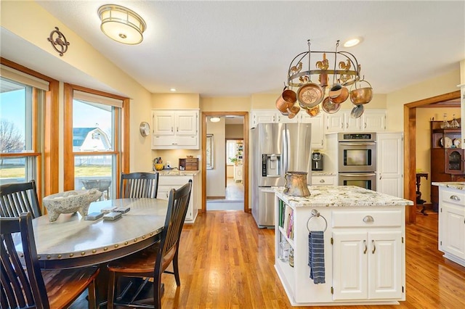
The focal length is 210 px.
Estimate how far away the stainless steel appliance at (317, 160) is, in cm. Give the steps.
Edges: (317, 152), (317, 171)
Actual span: about 37.8 cm
Apparent span = 171 - 152 = 19 px
Distance = focal length * actual span / apparent span = 210 * 37.8 / 19 = 417.8 cm
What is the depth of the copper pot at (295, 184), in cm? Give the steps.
Edges: (283, 191), (309, 191)
Actual span: about 23.8 cm
Apparent span = 309 - 283 = 26 px
Distance = focal length * actual span / apparent span = 210 * 23.8 / 26 = 192.2 cm
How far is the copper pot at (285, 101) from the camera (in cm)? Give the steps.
Edges: (293, 90), (279, 111)
Actual span: about 24.8 cm
Apparent span = sqrt((293 - 279)^2 + (111 - 90)^2) = 25 px
Distance = focal length * actual span / apparent span = 210 * 24.8 / 25 = 208.3 cm
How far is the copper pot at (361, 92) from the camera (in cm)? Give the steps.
Edges: (364, 79), (364, 105)
Actual span: about 22.3 cm
Apparent span = 105 - 79 = 26 px
Distance = focal length * actual span / apparent span = 210 * 22.3 / 26 = 180.1 cm
